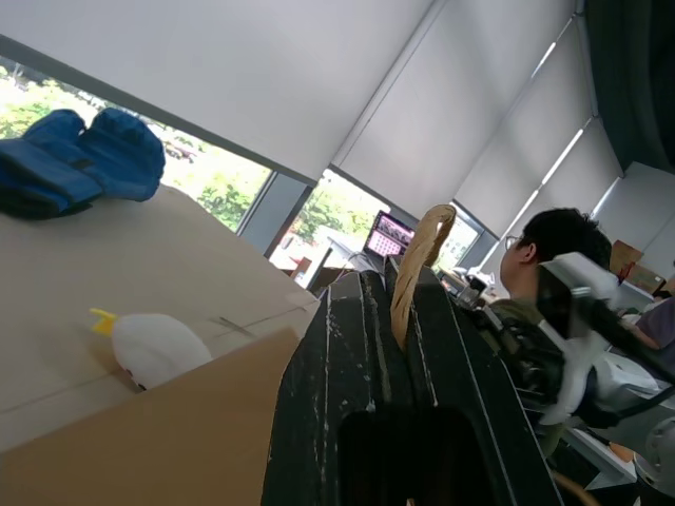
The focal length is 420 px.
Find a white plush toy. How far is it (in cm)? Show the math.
Position in the image: (155, 348)
Edge pixels: (117, 360), (172, 318)
Apparent span = √((172 − 117)² + (360 − 318)²) = 69 px
Physical span ≈ 5.3 cm
Depth = focal length × physical span / apparent span = 420 × 5.3 / 69 = 32.3 cm
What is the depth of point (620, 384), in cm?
27.3
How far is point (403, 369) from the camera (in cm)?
6.1
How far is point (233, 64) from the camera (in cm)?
102.4
